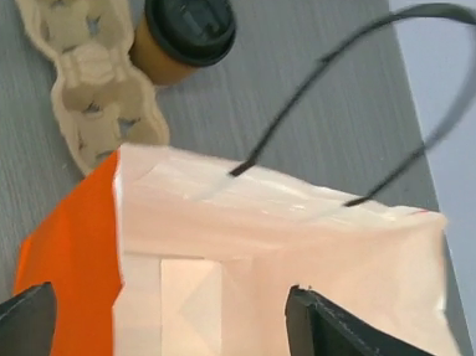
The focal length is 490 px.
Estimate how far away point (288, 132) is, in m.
0.589
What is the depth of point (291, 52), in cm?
60.6
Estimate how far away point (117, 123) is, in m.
0.485
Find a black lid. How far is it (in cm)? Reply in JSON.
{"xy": [187, 6], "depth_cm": 42.0}
